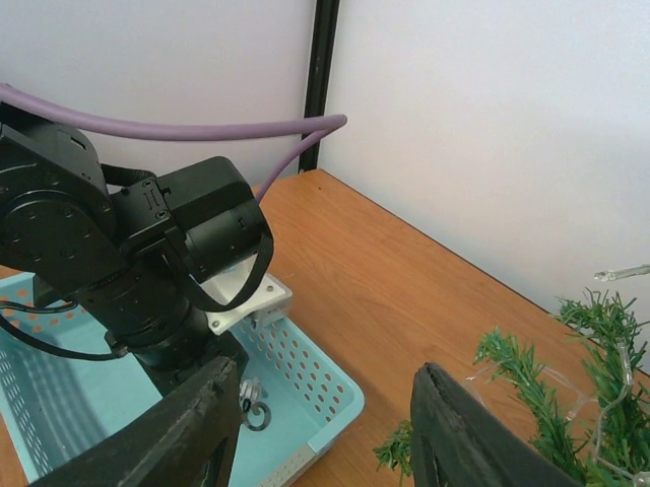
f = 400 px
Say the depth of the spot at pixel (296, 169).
86.1 centimetres
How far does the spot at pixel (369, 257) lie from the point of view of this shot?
60.4 centimetres
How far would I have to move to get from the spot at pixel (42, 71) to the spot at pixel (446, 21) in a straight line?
53.4 centimetres
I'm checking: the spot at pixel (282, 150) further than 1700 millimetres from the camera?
no
